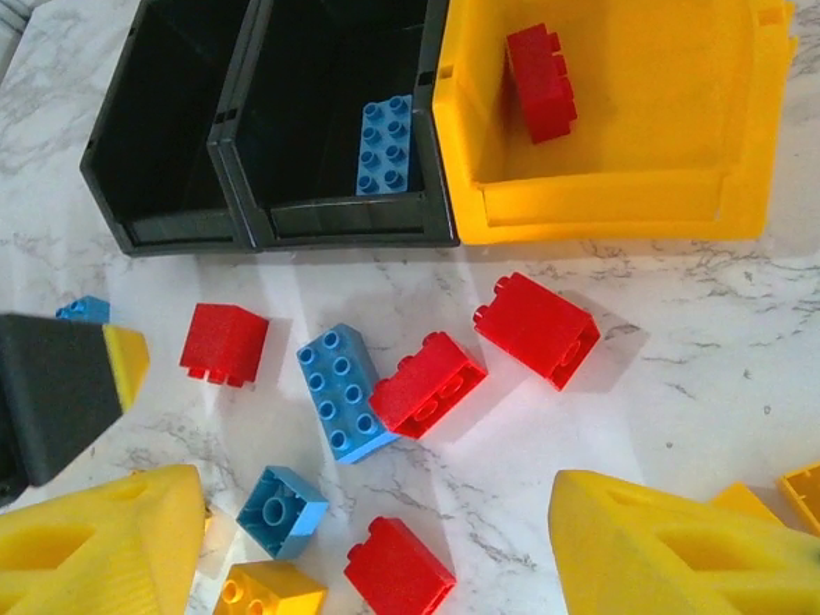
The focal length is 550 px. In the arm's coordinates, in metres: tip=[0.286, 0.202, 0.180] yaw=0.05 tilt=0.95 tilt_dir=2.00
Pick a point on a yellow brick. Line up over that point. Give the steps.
Yellow brick: pixel (269, 590)
Where the gripper would land: (560, 522)
Gap right in the image ≈ -0.119 m
Gap up in the image ≈ -0.027 m
Image right, in the arm's axes = (cos(yaw), sin(yaw)) = (cos(0.05), sin(0.05)) = (0.999, 0.050)
Image up, in the arm's axes = (-sin(yaw), cos(yaw)) = (-0.050, 0.999)
Move = gap right × image right + gap up × image up = -0.119 × (0.999, 0.050) + (-0.027) × (-0.050, 0.999) = (-0.118, -0.033) m
New position = tip + move = (0.286, 0.202) + (-0.118, -0.033) = (0.168, 0.169) m
Length of the move = √((-0.118)² + (-0.033)²) = 0.123 m
Lined up before moving (within 0.02 m)? 0.123 ≥ 0.02, so no
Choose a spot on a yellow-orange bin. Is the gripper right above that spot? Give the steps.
Yellow-orange bin: pixel (597, 204)
Where the gripper would land: (560, 522)
Gap right in the image ≈ 0.038 m
Gap up in the image ≈ 0.121 m
Image right, in the arm's axes = (cos(yaw), sin(yaw)) = (cos(0.05), sin(0.05)) = (0.999, 0.050)
Image up, in the arm's axes = (-sin(yaw), cos(yaw)) = (-0.050, 0.999)
Move = gap right × image right + gap up × image up = 0.038 × (0.999, 0.050) + 0.121 × (-0.050, 0.999) = (0.032, 0.123) m
New position = tip + move = (0.286, 0.202) + (0.032, 0.123) = (0.318, 0.325) m
Length of the move = √(0.032² + 0.123²) = 0.127 m
Lined up (within 0.02 m)? 0.127 ≥ 0.02, so no
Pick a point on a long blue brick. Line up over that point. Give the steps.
Long blue brick: pixel (342, 392)
Where the gripper would land: (560, 522)
Gap right in the image ≈ -0.094 m
Gap up in the image ≈ 0.060 m
Image right, in the arm's axes = (cos(yaw), sin(yaw)) = (cos(0.05), sin(0.05)) = (0.999, 0.050)
Image up, in the arm's axes = (-sin(yaw), cos(yaw)) = (-0.050, 0.999)
Move = gap right × image right + gap up × image up = -0.094 × (0.999, 0.050) + 0.060 × (-0.050, 0.999) = (-0.097, 0.055) m
New position = tip + move = (0.286, 0.202) + (-0.097, 0.055) = (0.189, 0.257) m
Length of the move = √((-0.097)² + 0.055²) = 0.112 m
Lined up before moving (within 0.02 m)? 0.112 ≥ 0.02, so no
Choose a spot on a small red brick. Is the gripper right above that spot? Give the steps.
Small red brick: pixel (399, 566)
Where the gripper would land: (560, 522)
Gap right in the image ≈ -0.067 m
Gap up in the image ≈ -0.018 m
Image right, in the arm's axes = (cos(yaw), sin(yaw)) = (cos(0.05), sin(0.05)) = (0.999, 0.050)
Image up, in the arm's axes = (-sin(yaw), cos(yaw)) = (-0.050, 0.999)
Move = gap right × image right + gap up × image up = -0.067 × (0.999, 0.050) + (-0.018) × (-0.050, 0.999) = (-0.066, -0.021) m
New position = tip + move = (0.286, 0.202) + (-0.066, -0.021) = (0.220, 0.181) m
Length of the move = √((-0.066)² + (-0.021)²) = 0.069 m
Lined up (within 0.02 m)? 0.069 ≥ 0.02, so no
